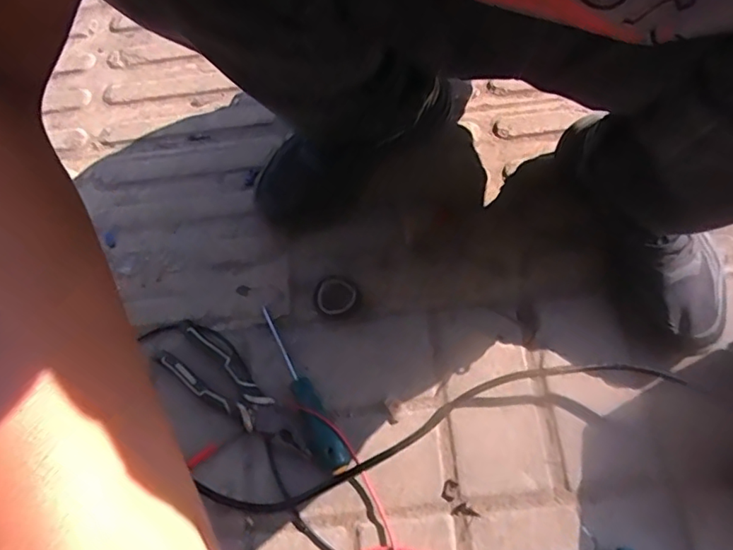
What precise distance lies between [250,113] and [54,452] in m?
0.61

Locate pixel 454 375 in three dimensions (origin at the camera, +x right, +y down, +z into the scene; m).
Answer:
(0.091, 0.104, 0.554)

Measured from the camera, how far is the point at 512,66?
1.487 feet

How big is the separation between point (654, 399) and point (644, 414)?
18mm

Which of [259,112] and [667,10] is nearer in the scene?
[667,10]

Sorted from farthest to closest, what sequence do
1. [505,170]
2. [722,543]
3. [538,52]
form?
[505,170] > [722,543] > [538,52]

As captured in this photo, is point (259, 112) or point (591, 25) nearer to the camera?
point (591, 25)

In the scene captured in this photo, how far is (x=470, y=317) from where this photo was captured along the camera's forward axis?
1.889 ft

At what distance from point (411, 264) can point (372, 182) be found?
0.10 meters

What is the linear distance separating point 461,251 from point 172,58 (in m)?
0.46

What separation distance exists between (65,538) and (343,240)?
48.6cm

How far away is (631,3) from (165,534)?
27.9cm

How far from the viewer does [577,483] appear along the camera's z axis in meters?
0.51

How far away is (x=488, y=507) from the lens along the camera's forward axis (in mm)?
506

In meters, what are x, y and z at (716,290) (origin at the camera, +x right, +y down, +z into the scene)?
(0.339, 0.015, 0.521)

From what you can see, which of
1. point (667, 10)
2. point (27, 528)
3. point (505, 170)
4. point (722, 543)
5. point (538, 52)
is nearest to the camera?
point (27, 528)

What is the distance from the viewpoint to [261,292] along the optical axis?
60.0cm

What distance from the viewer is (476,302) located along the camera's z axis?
1.906 ft

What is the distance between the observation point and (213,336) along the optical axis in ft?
1.89

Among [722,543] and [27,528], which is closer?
[27,528]

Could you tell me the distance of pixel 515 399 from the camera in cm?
54.1

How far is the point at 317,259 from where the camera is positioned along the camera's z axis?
600 mm

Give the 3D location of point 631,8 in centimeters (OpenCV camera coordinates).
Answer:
(12.2, -12.2, 24.8)
